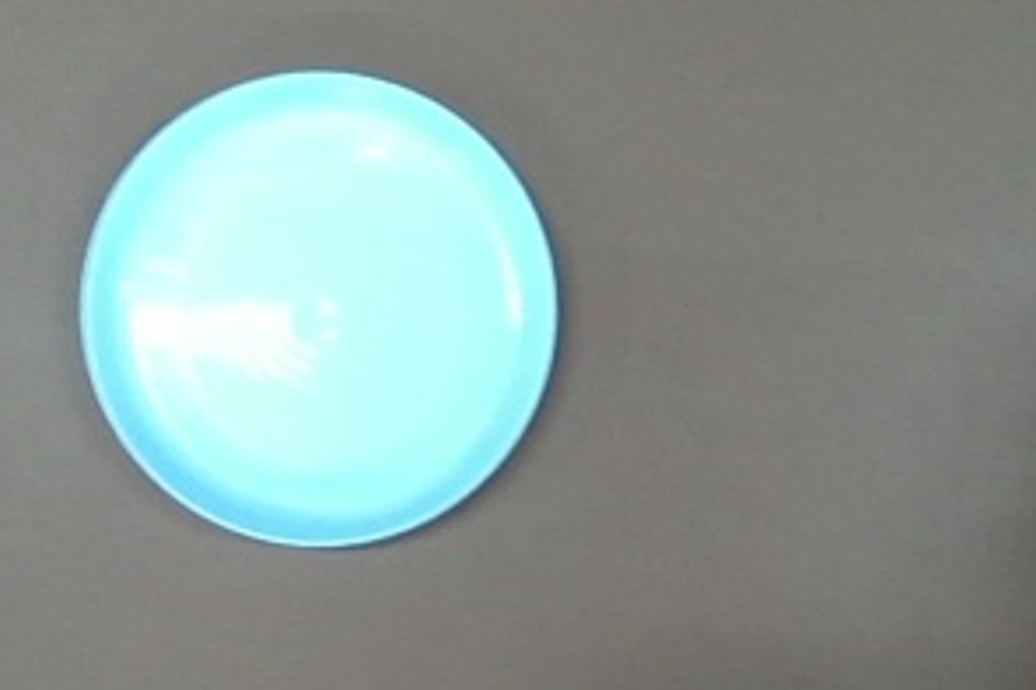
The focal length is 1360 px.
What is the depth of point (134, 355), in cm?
54.0
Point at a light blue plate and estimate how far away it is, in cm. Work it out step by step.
Location: (323, 292)
Edges: (82, 309), (554, 309)
Apparent span = 554 - 82 = 472 px
Real span ~ 18.6 cm
Depth = focal length * real span / apparent span = 1360 * 18.6 / 472 = 53.6 cm
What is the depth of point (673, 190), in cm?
54.9
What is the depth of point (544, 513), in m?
0.56
